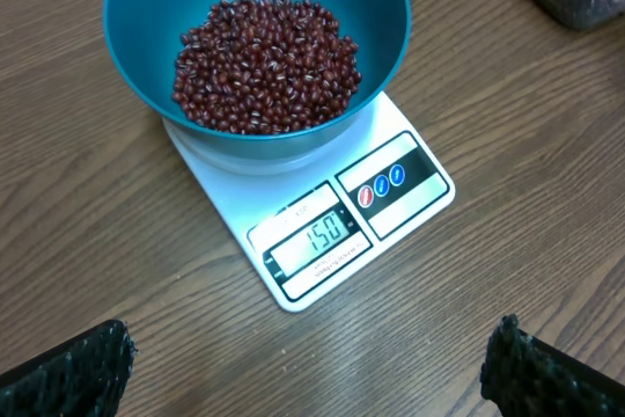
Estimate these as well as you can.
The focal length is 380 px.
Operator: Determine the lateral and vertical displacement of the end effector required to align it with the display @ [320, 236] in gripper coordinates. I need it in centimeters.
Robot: 0.4 centimetres to the right / 5.6 centimetres down
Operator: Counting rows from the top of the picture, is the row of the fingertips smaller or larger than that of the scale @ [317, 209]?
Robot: larger
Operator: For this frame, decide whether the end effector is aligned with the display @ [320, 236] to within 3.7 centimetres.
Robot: no
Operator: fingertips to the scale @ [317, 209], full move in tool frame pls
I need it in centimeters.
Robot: 0.2 centimetres to the right / 4.0 centimetres down / 16.1 centimetres forward
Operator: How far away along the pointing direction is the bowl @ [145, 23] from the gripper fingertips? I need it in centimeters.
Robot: 18.2 centimetres
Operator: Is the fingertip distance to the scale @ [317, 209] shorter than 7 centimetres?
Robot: no
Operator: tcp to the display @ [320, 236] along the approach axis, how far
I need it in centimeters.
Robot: 14.9 centimetres
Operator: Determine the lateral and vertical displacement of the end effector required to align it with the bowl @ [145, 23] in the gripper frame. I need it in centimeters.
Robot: 10.3 centimetres to the left / 7.4 centimetres up
